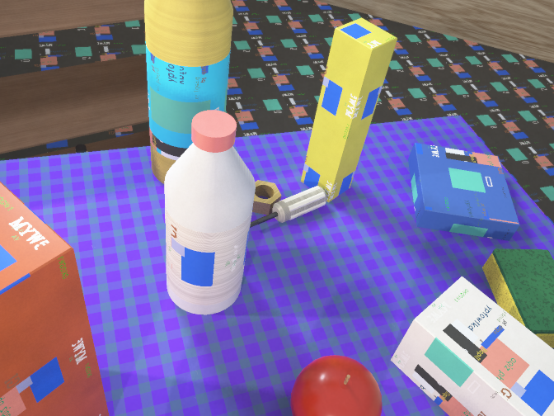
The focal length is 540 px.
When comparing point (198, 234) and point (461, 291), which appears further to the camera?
point (461, 291)

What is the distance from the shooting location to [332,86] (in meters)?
0.51

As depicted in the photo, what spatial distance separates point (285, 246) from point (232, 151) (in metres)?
0.18

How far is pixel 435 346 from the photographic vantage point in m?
0.42

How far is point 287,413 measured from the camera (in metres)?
0.42

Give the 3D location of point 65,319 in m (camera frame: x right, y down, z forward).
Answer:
(-0.111, 0.058, 0.287)

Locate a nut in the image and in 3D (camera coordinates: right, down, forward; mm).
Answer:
(268, 192), at (-9, -16, 581)

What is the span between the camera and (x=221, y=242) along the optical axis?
40.9 centimetres

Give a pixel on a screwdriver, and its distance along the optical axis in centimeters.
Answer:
(295, 205), 55.4 centimeters

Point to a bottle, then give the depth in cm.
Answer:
(208, 217), 38.6 cm

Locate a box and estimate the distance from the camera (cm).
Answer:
[346, 105], 50.8 cm

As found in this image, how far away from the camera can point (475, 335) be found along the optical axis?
41.8cm

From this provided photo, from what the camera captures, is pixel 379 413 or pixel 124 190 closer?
pixel 379 413

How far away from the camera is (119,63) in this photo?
1.68m

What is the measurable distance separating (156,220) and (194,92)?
0.14 metres

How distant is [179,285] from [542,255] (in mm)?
357

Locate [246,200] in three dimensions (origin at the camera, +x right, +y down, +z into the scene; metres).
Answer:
(-0.023, -0.006, 0.396)

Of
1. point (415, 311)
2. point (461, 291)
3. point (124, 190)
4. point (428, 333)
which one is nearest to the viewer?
point (428, 333)

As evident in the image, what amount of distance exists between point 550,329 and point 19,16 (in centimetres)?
122.6

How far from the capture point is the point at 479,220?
1.872ft

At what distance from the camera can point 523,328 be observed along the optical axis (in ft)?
1.40
